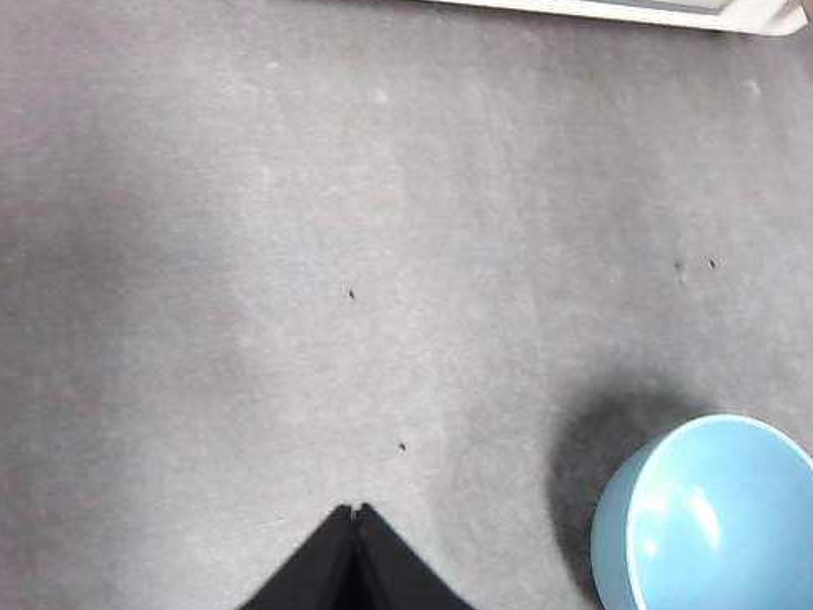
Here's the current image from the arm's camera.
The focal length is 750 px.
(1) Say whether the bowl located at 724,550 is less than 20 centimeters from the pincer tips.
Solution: nope
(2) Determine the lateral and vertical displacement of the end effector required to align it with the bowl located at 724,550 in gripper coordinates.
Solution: 17.9 centimeters right; 13.7 centimeters down
